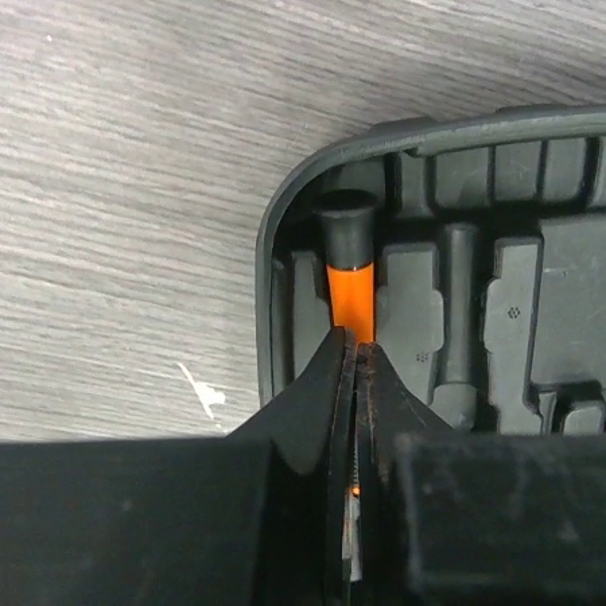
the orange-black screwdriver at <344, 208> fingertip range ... 1.5 in.
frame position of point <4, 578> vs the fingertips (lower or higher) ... Lower.
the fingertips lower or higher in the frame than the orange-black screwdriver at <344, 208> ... Lower.
